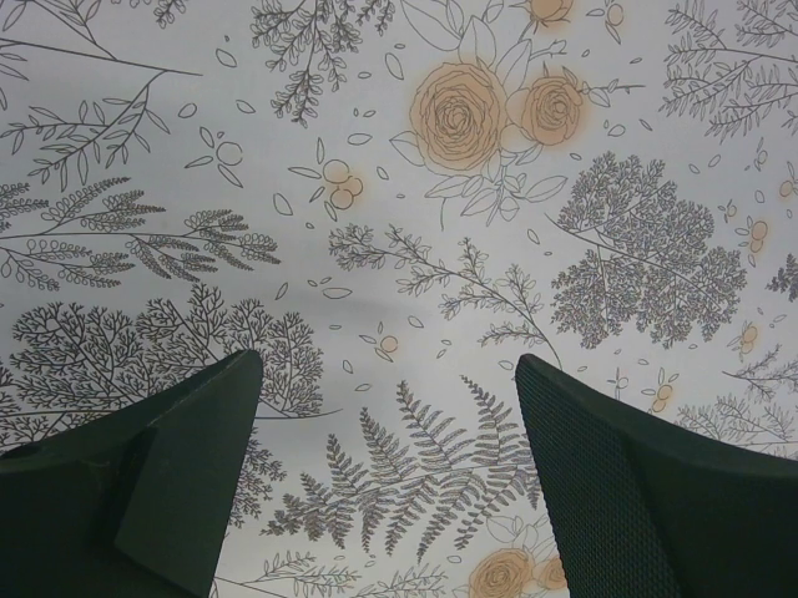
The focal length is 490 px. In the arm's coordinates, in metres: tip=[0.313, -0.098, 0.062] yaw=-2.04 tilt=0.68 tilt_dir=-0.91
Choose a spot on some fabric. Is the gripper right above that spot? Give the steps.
Fabric: pixel (489, 181)
Spot straight below the gripper: (345, 317)
Gap right in the image: about 0.059 m
Gap up in the image: about 0.051 m
Image right, in the arm's axes = (cos(yaw), sin(yaw)) = (cos(-2.04), sin(-2.04)) = (-0.452, -0.892)
Image up, in the arm's axes = (-sin(yaw), cos(yaw)) = (0.892, -0.452)
Move = gap right * image right + gap up * image up = 0.059 * (-0.452, -0.892) + 0.051 * (0.892, -0.452) = (0.019, -0.076) m
New position = tip + move = (0.313, -0.098) + (0.019, -0.076) = (0.332, -0.174) m
Distance to move = sqrt(0.019^2 + (-0.076)^2) = 0.078 m
Lined up (within 0.02 m)? 0.078 >= 0.02, so no
